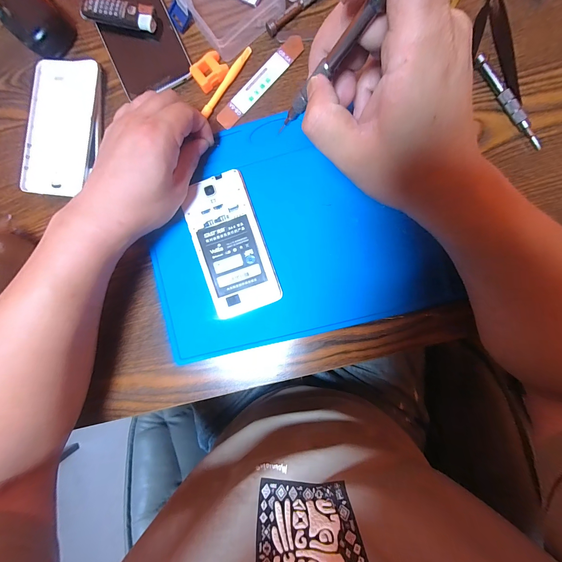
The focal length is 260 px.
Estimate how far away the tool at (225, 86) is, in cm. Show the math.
Opposite edges: (250, 47), (204, 116)
Real span parallel to the image plane ≈ 8.7 cm
Apparent span = √((250 − 204)² + (116 − 47)²) = 83 px
Distance from the camera = focal length × real span ÷ apparent span = 260 × 8.7 ÷ 83 = 27.3 cm
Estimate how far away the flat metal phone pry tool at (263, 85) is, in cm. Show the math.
Opposite edges: (301, 39), (220, 125)
Real span parallel to the image plane ≈ 12.3 cm
Apparent span = √((301 − 220)² + (125 − 39)²) = 118 px
Distance from the camera = focal length × real span ÷ apparent span = 260 × 12.3 ÷ 118 = 27.1 cm
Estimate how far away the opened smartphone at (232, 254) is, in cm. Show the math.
Opposite edges: (206, 178), (253, 310)
Real span parallel to the image plane ≈ 14.4 cm
Apparent span = √((253 − 206)² + (310 − 178)²) = 140 px
Distance from the camera = focal length × real span ÷ apparent span = 260 × 14.4 ÷ 140 = 26.7 cm
